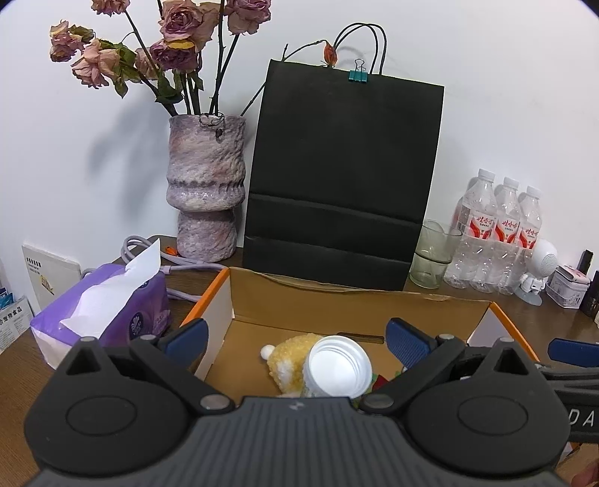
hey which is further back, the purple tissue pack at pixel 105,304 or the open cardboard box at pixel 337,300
the open cardboard box
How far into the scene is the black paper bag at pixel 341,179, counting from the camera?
37.6 centimeters
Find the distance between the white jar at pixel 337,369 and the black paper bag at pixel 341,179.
28.4 centimeters
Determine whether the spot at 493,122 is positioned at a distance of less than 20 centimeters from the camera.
no
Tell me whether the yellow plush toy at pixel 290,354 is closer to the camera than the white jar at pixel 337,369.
no
